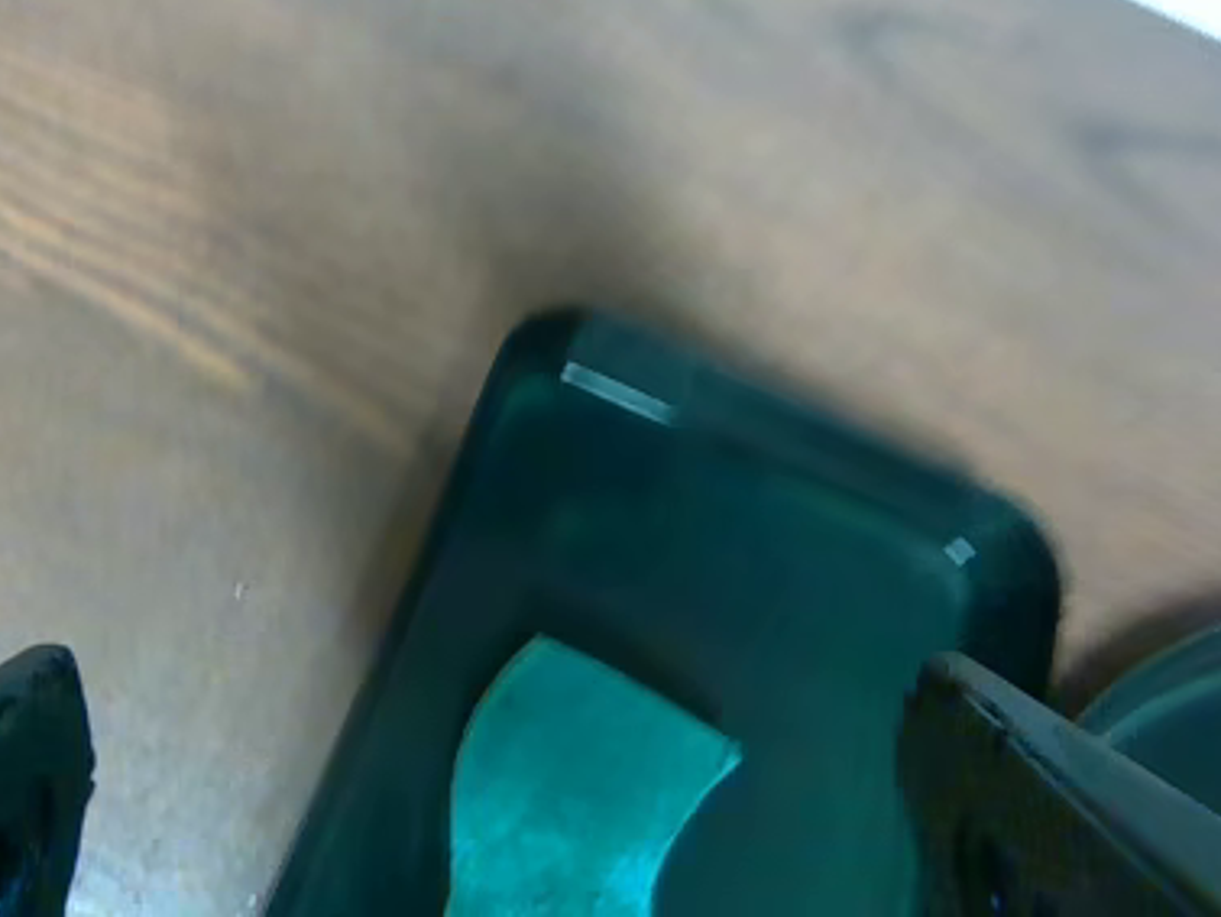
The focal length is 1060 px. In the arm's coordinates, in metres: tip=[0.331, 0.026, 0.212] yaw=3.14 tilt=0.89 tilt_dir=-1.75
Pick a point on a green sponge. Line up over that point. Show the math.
Green sponge: pixel (587, 769)
Spot straight below the gripper: (323, 772)
Offset right in the picture ≈ 0.067 m
Offset up in the picture ≈ 0.001 m
Picture right, in the arm's axes = (cos(yaw), sin(yaw)) = (cos(3.14), sin(3.14)) = (-1.000, 0.002)
Picture up, in the arm's axes = (-sin(yaw), cos(yaw)) = (-0.002, -1.000)
Move = offset right × picture right + offset up × picture up = 0.067 × (-1.000, 0.002) + 0.001 × (-0.002, -1.000) = (-0.067, -0.001) m
New position = tip + move = (0.331, 0.026) + (-0.067, -0.001) = (0.264, 0.025) m
Distance to move = √((-0.067)² + (-0.001)²) = 0.067 m
Lined up before moving (within 0.02 m)? 0.067 ≥ 0.02, so no
